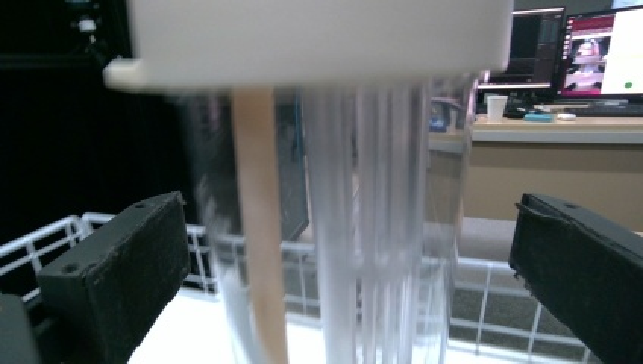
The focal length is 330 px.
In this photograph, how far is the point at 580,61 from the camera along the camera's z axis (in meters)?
1.47

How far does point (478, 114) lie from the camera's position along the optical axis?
1.51 metres

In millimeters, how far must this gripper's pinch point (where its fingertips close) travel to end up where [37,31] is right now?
1363

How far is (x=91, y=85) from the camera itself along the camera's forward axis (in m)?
1.15

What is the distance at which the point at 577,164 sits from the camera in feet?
4.02

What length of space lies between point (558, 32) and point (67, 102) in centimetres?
200.3

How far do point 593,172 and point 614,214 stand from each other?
0.19 meters

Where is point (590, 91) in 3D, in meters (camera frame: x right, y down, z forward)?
(1.226, -0.409, 1.487)

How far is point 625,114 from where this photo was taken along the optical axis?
1.27m

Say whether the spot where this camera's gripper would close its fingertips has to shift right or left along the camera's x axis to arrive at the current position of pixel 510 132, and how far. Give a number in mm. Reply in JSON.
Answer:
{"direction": "right", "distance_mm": 717}

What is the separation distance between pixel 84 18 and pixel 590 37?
2005 mm

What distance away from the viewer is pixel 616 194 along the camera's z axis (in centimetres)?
121.5

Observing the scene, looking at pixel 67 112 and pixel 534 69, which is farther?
pixel 534 69

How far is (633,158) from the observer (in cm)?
115.9

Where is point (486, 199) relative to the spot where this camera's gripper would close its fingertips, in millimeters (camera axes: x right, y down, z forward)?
(691, 69, 1281)

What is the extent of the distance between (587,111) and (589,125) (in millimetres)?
215

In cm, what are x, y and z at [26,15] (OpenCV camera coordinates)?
(-89.5, -50.4, 99.9)

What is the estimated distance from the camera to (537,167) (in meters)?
1.28

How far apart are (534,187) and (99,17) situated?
5.615 ft

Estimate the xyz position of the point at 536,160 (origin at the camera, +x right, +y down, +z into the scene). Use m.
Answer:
(0.836, -0.084, 1.273)

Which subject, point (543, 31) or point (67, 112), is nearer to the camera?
point (67, 112)

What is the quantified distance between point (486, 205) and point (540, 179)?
0.22m

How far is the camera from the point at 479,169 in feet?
4.47
